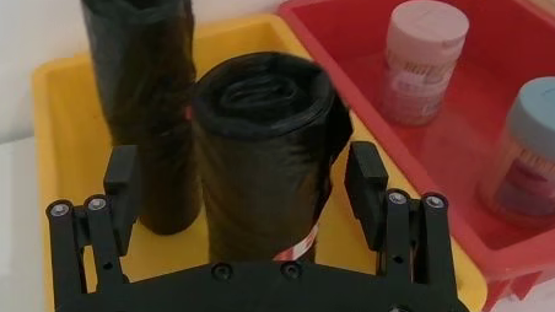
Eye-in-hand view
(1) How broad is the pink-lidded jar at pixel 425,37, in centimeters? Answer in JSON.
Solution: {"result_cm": 4.8}
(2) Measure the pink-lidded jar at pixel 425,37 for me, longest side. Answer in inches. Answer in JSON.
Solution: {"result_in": 3.6}
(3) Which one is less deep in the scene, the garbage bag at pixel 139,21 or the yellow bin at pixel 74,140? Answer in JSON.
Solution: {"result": "garbage bag"}
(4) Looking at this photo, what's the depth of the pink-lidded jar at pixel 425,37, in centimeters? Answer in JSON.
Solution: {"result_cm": 32.2}
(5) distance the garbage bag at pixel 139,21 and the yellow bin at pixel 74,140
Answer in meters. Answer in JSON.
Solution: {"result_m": 0.175}
